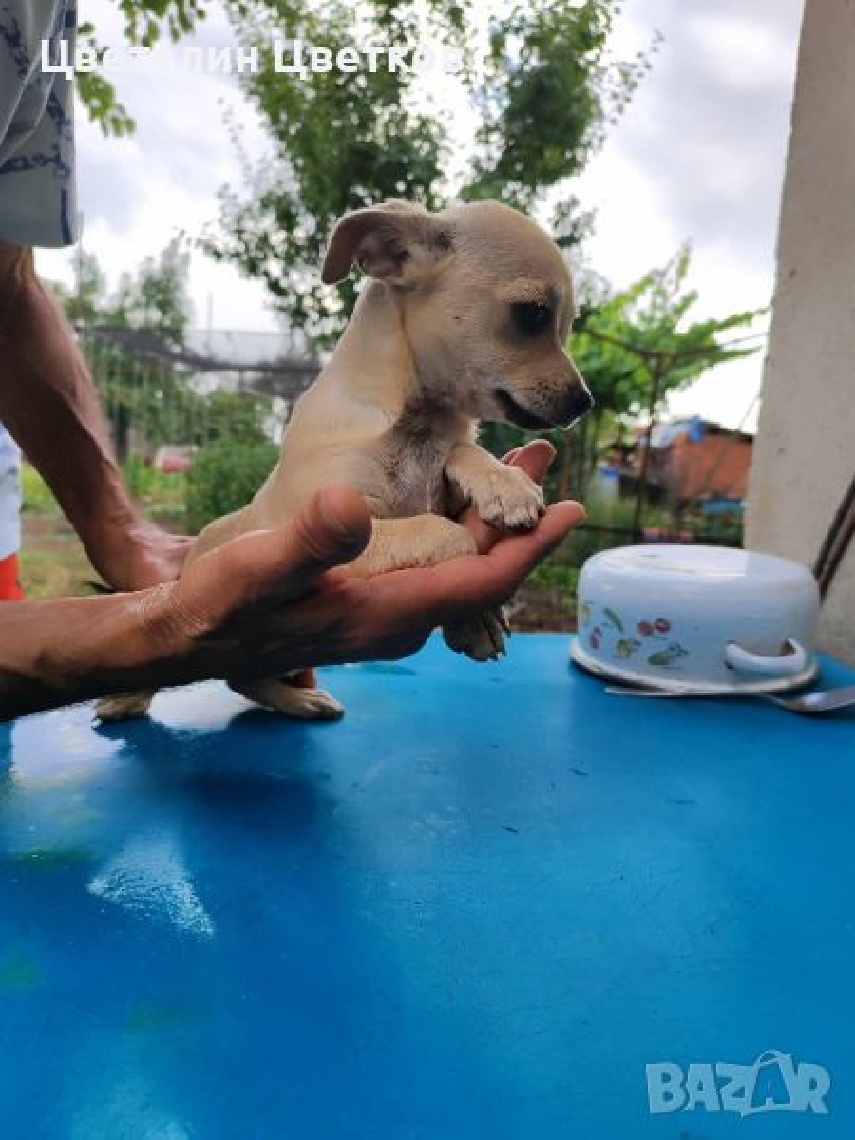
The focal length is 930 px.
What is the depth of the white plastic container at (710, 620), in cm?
54.7
